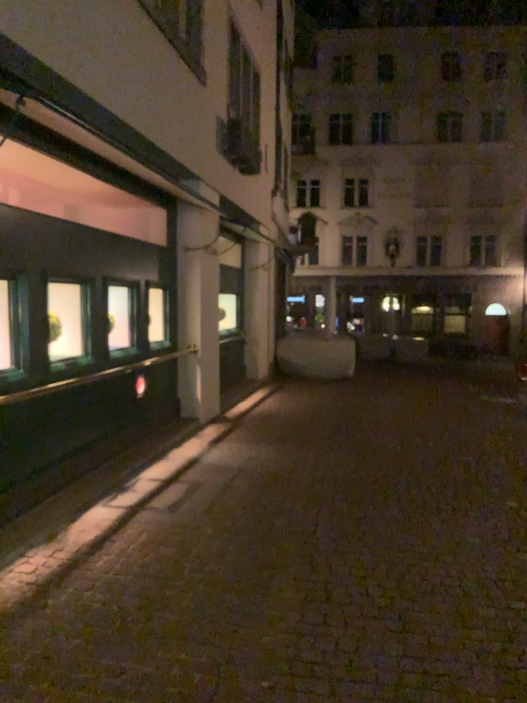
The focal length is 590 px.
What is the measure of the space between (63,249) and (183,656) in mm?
3189

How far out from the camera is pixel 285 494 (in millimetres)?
4820

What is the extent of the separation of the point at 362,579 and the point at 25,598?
185 cm

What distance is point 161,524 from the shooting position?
4.08m

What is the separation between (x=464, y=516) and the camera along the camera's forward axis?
4.50 metres

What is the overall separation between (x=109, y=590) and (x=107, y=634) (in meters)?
0.41

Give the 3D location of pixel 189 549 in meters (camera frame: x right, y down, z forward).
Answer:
(-0.46, 1.30, 3.73)

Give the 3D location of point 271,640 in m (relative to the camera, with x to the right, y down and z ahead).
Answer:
(0.04, 1.41, 2.82)

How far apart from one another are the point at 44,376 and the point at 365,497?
8.90 ft

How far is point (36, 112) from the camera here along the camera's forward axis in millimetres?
3520

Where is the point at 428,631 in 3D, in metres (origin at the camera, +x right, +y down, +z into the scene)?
(0.81, 1.41, 2.90)

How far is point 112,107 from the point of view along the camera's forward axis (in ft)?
15.3

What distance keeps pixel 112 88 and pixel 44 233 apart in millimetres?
1304

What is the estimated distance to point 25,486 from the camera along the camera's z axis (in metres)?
4.18

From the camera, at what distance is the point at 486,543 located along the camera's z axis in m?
3.99

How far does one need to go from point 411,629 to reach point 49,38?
13.4 feet

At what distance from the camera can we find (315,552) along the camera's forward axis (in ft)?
12.4

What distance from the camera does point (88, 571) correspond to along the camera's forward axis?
338 centimetres
